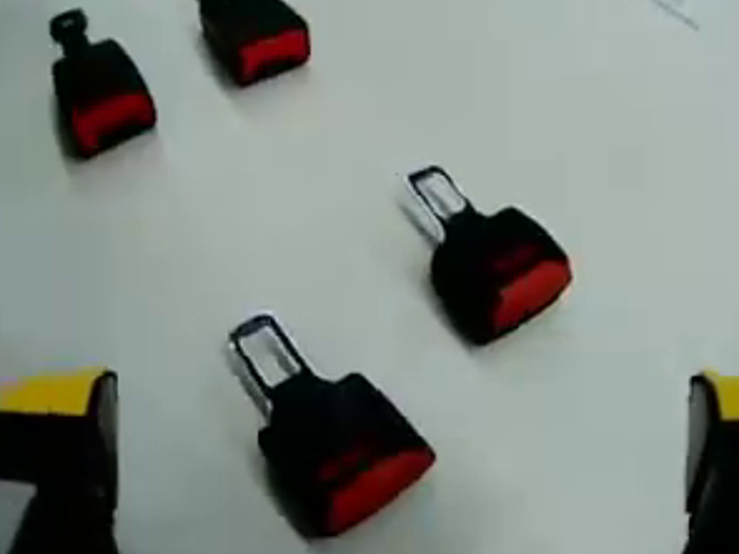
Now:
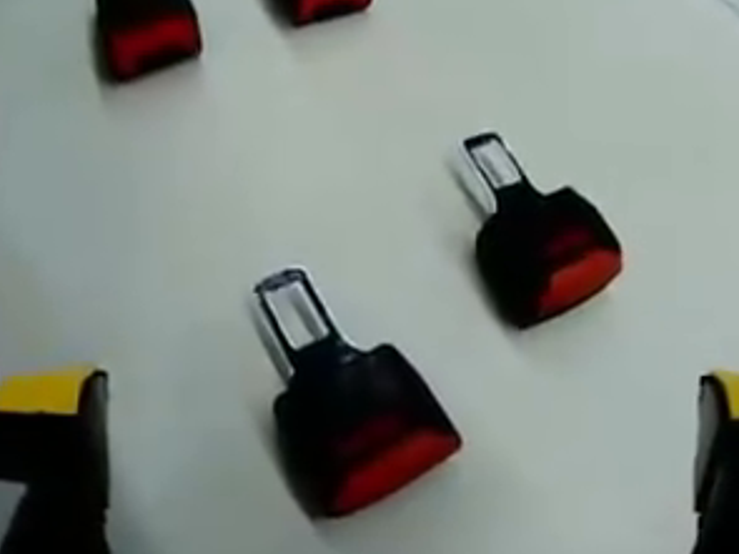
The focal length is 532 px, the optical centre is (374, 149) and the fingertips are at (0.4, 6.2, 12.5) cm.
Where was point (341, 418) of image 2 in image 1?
[321, 445]
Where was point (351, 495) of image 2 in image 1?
[340, 515]
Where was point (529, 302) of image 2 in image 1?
[485, 319]
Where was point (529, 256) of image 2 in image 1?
[480, 277]
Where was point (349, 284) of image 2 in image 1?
[315, 322]
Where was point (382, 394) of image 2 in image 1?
[355, 420]
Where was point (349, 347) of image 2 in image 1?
[320, 379]
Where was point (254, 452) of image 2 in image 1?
[243, 482]
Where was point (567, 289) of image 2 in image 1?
[520, 303]
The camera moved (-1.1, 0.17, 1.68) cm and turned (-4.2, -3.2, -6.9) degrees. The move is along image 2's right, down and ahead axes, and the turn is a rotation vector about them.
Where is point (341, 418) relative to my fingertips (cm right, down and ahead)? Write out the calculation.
Match in image 1: (321, 445)
Lens distortion: too large to triangulate
Depth ≈ 15.1 cm
Right of the camera ≈ -1.0 cm
Down from the camera ≈ 8.4 cm
Offset = (right, down, depth) - fingertips = (-1.0, 8.4, 15.1) - (0.4, 6.2, 12.5) = (-1.4, 2.2, 2.6) cm
Between the fingers? no
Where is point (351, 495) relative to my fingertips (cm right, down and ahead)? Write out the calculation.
Match in image 1: (340, 515)
Lens distortion: too large to triangulate
Depth ≈ 14.1 cm
Right of the camera ≈ -0.7 cm
Down from the camera ≈ 10.8 cm
Offset = (right, down, depth) - fingertips = (-0.7, 10.8, 14.1) - (0.4, 6.2, 12.5) = (-1.1, 4.6, 1.6) cm
Between the fingers? no
